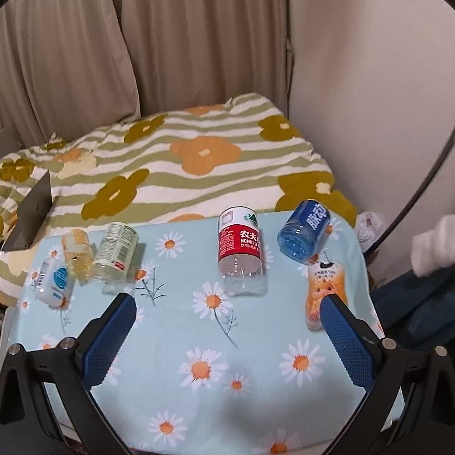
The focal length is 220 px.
To drop the blue bottle located at column 299, row 239 out of the shot soonest, which way should the camera pan, right or left?
A) left B) right
=> A
Putting the blue bottle located at column 299, row 239 and the white bottle located at column 53, row 286 in a lunchbox without changing their sideways order in the image, on which side does the white bottle located at column 53, row 286 end up: left or right?
A) right B) left
=> B
